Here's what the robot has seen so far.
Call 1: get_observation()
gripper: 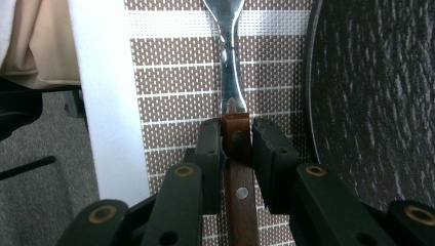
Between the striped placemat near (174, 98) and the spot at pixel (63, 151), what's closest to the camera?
the striped placemat near (174, 98)

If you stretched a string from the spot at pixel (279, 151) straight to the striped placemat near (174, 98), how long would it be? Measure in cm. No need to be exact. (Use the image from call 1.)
5 cm

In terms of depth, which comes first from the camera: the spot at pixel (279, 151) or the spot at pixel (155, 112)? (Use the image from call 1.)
the spot at pixel (279, 151)

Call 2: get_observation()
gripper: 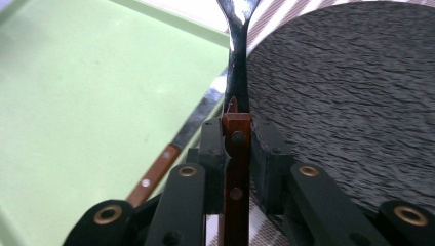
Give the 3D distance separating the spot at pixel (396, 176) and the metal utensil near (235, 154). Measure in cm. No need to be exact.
13 cm

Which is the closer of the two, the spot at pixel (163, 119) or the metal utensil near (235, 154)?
the metal utensil near (235, 154)

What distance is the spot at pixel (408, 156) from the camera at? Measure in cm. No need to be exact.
15 cm

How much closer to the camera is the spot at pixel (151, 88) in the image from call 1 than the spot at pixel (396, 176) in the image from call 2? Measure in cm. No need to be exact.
5 cm

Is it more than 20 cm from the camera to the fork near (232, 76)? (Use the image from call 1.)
no

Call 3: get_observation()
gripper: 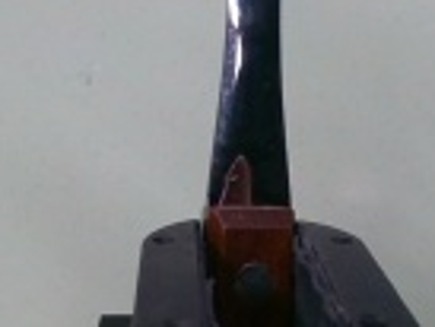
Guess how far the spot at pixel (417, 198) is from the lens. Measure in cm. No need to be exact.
18 cm

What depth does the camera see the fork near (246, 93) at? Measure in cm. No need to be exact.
11 cm

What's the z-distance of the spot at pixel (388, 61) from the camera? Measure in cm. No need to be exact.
21 cm

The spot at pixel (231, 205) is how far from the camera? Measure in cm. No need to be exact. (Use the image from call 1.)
9 cm

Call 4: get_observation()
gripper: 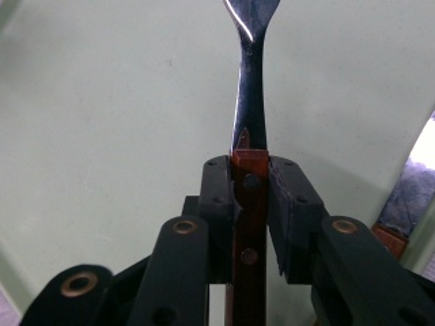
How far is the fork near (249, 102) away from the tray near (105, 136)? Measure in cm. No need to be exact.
13 cm

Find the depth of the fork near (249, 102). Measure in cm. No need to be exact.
10 cm

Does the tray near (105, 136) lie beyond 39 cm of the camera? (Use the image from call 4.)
no

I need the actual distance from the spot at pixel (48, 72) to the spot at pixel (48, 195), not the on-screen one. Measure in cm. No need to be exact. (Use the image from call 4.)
11 cm

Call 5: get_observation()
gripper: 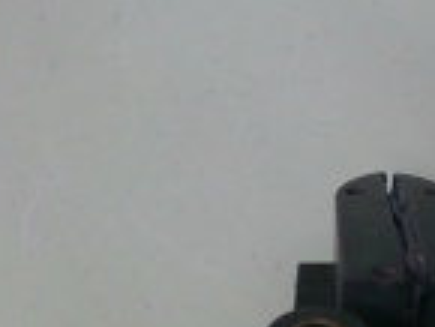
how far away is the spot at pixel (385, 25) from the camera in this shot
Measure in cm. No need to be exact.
14 cm

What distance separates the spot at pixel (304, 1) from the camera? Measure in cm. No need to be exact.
16 cm

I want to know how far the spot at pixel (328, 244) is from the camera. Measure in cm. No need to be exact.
13 cm

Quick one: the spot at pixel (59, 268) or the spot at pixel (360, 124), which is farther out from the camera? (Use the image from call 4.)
the spot at pixel (59, 268)

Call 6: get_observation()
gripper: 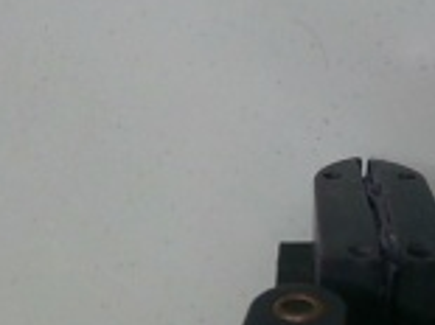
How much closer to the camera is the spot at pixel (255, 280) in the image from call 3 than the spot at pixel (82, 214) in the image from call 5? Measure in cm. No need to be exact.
8 cm

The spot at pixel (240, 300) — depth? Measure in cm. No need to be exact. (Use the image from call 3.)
9 cm

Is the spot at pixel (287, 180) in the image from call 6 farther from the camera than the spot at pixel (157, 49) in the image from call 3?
no

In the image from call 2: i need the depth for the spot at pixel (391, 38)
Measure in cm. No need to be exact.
18 cm

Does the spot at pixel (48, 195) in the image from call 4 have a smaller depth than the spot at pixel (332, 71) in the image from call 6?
no

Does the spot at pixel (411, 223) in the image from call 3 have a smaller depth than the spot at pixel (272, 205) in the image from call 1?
no

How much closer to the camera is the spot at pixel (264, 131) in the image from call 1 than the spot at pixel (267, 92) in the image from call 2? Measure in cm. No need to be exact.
10 cm

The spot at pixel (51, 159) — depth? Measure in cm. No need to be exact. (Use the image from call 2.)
22 cm

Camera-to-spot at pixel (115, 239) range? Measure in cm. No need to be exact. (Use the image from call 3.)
20 cm

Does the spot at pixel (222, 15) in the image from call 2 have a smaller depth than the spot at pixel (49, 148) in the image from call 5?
no

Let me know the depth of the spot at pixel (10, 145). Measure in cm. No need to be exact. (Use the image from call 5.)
19 cm

